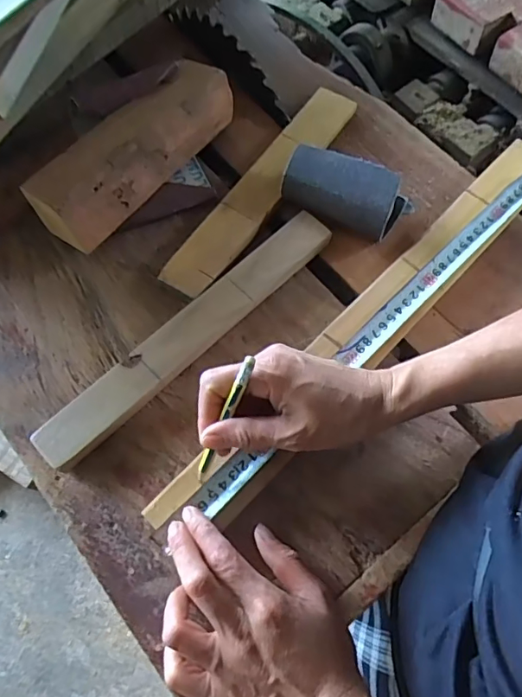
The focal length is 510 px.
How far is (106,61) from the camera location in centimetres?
54.9

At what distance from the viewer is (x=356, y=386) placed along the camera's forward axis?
32.9 centimetres

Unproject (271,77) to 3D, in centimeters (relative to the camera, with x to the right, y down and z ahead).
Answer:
(1.1, -26.9, 50.3)

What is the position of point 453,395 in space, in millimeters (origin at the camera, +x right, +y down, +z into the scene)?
(125, 31, 331)

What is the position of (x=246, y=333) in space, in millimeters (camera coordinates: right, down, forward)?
(-12, -13, 429)

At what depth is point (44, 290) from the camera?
0.445 m

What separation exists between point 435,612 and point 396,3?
72.4 centimetres

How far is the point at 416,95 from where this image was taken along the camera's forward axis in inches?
25.58

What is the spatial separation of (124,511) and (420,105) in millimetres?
591

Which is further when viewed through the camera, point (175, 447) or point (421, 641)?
point (175, 447)

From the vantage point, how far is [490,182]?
1.545ft

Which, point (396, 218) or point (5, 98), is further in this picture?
point (396, 218)

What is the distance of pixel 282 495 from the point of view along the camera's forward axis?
1.250 ft

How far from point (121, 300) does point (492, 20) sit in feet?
1.767

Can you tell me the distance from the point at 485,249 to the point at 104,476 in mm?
377

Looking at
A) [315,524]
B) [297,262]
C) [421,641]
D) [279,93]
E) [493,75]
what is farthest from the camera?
[493,75]

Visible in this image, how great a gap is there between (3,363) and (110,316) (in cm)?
9.4

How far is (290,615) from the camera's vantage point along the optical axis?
31.4 cm

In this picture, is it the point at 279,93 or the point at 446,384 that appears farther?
the point at 279,93

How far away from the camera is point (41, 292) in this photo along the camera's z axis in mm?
444

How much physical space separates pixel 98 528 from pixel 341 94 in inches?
18.31

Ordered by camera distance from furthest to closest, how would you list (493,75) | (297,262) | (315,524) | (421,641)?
(493,75)
(297,262)
(315,524)
(421,641)

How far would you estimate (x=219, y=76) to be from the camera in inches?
18.24
